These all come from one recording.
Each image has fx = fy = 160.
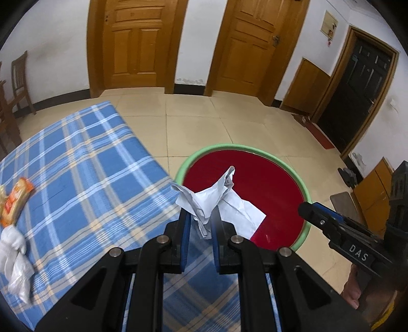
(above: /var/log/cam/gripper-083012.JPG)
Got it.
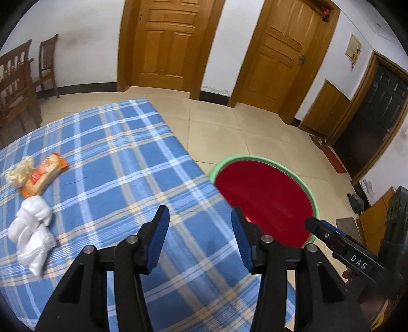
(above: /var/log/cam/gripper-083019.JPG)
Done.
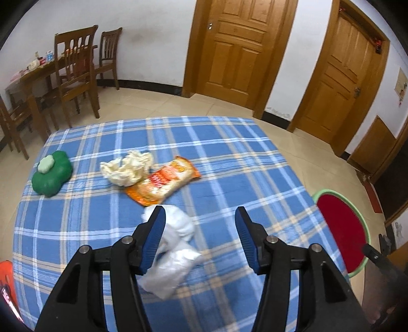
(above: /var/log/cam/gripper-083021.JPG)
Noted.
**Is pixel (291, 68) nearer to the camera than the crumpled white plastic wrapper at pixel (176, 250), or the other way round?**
the crumpled white plastic wrapper at pixel (176, 250)

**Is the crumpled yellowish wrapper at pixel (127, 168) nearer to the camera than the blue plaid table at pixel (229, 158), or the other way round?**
the crumpled yellowish wrapper

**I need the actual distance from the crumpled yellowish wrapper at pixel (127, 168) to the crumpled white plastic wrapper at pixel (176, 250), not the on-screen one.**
4.6 inches

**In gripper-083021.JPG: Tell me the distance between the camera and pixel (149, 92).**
68.7 inches

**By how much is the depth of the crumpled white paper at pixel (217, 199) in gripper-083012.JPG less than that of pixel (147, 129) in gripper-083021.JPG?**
7.8 inches

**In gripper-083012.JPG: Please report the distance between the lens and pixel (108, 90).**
58.6 inches

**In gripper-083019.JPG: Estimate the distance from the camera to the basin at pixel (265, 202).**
16.5 inches

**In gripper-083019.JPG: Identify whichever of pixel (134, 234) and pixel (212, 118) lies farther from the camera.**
pixel (212, 118)

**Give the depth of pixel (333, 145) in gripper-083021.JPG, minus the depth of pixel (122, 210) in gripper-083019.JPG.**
59.9 inches

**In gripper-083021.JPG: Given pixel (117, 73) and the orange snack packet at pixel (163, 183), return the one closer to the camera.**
the orange snack packet at pixel (163, 183)

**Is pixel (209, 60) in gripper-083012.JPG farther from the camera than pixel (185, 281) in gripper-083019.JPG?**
yes

